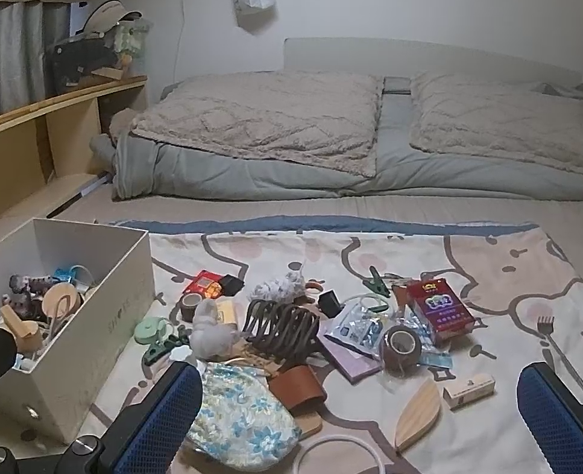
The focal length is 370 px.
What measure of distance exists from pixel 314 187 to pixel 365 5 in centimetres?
72.2

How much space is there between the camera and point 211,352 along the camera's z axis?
39.6 centimetres

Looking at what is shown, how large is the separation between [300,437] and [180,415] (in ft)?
0.861

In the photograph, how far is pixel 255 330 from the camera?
42.2 centimetres

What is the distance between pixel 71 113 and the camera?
1037 mm

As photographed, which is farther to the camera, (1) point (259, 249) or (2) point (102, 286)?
(1) point (259, 249)

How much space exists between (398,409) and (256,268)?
1.122 ft

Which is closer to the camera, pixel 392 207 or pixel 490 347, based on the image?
pixel 490 347

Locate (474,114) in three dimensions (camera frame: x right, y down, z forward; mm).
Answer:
(492, -348, 903)

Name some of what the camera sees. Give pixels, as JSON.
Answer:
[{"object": "white ring", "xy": [340, 471]}]

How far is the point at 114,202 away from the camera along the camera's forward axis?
0.953 m

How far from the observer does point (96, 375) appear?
0.381 meters

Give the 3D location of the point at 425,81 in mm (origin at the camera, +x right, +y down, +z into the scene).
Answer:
(402, -497, 1047)

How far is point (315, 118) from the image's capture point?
0.973 meters

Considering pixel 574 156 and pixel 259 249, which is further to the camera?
pixel 574 156

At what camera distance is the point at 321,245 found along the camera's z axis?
633 millimetres

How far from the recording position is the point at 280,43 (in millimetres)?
1196

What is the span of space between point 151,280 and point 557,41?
1.518 m
